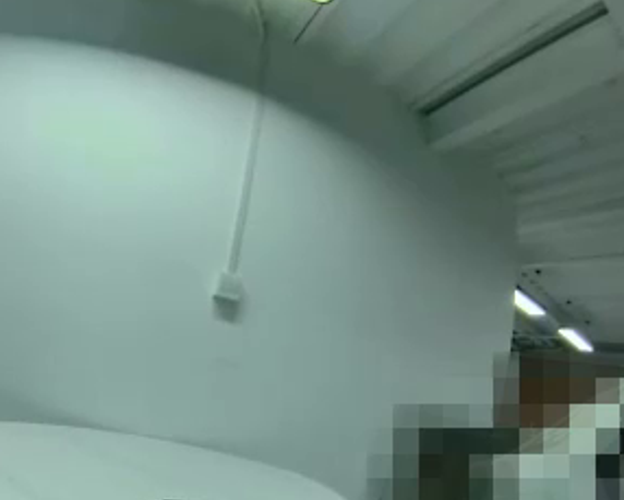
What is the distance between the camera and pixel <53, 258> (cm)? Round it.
82 centimeters

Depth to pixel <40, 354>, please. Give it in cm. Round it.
73 centimeters

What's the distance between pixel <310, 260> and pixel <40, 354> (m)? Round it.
1.04 meters

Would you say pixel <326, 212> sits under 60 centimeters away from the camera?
nope

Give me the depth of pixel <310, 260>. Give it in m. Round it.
1.34 meters

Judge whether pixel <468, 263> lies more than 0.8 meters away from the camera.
yep

